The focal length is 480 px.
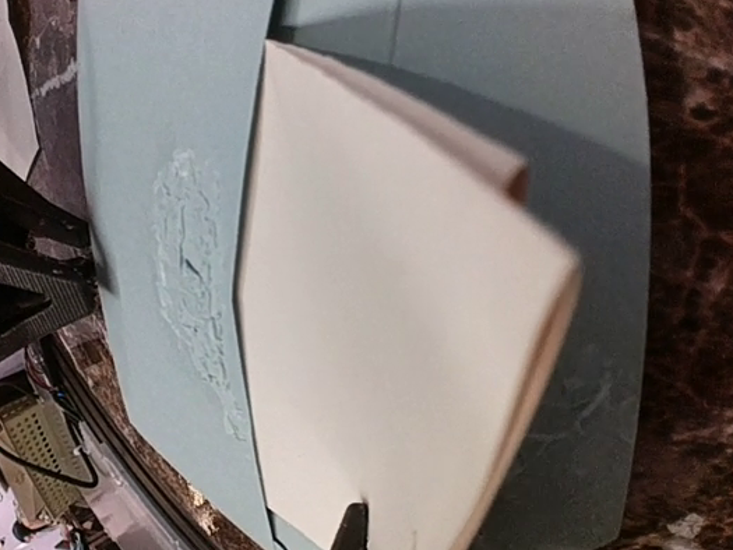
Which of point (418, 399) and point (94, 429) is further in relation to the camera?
point (94, 429)

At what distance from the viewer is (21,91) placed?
204mm

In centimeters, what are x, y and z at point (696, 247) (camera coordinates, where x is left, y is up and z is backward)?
(-3.8, 0.3, -4.7)

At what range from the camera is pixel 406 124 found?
2.49 inches

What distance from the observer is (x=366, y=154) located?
7.0cm

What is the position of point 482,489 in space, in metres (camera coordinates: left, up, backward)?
(-0.017, -0.032, -0.065)

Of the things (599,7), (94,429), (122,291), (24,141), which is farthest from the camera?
(94,429)

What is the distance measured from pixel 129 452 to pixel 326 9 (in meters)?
0.28

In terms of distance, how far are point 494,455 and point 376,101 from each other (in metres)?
0.05

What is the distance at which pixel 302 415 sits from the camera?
104mm

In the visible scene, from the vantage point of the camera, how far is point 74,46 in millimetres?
141

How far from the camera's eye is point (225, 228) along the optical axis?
3.99 inches

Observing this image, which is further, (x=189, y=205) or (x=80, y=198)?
(x=80, y=198)

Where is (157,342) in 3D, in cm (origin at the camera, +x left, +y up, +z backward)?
(7.1, -2.3, -15.0)

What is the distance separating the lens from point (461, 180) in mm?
60

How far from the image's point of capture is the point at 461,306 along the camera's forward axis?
6.6 cm

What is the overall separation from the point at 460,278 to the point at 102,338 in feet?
0.68

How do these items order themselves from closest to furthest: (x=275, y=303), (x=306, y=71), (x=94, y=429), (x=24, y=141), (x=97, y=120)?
(x=306, y=71)
(x=275, y=303)
(x=97, y=120)
(x=24, y=141)
(x=94, y=429)

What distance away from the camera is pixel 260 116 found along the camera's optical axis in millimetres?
84

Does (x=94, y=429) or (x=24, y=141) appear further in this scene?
(x=94, y=429)

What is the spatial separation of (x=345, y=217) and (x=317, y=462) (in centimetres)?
6.1

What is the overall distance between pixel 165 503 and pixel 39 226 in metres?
0.18

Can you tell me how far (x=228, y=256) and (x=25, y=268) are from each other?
0.266ft
